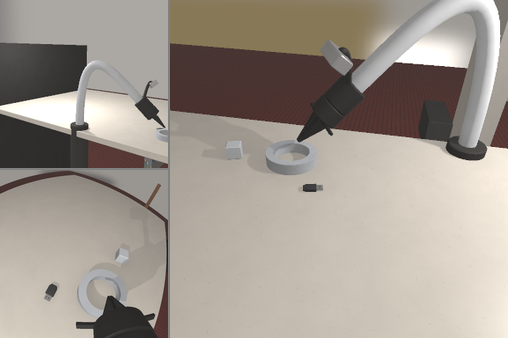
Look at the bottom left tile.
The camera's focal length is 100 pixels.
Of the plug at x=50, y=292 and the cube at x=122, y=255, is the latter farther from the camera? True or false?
true

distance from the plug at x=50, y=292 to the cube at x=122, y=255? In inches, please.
7.6 inches

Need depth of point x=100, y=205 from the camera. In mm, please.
460 millimeters

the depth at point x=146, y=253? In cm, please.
32.4 centimeters

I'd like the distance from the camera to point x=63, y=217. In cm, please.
34.6 centimeters

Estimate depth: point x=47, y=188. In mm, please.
504 millimeters

